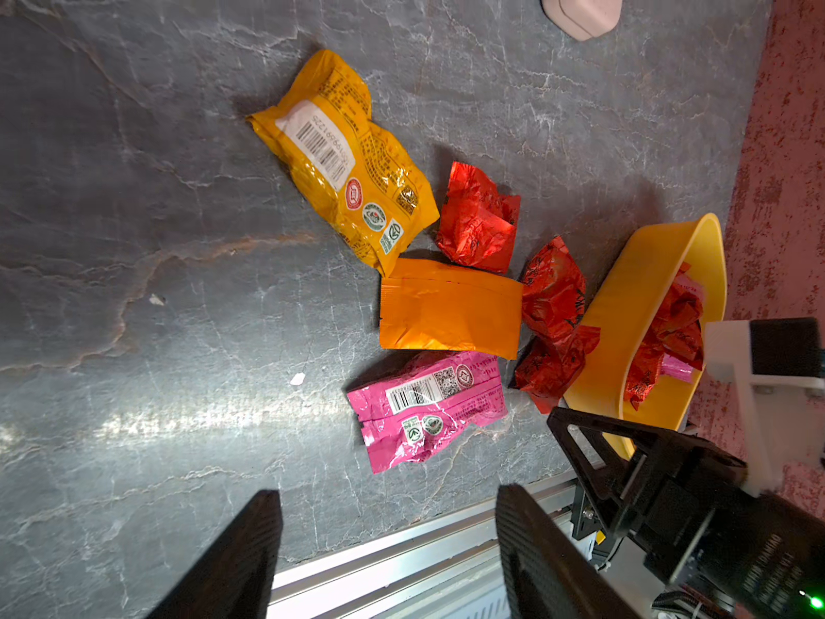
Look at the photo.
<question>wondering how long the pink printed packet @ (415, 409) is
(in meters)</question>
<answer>0.107 metres</answer>
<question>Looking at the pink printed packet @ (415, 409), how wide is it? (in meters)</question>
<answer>0.054 metres</answer>
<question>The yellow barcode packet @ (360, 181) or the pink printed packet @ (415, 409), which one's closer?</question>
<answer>the yellow barcode packet</answer>
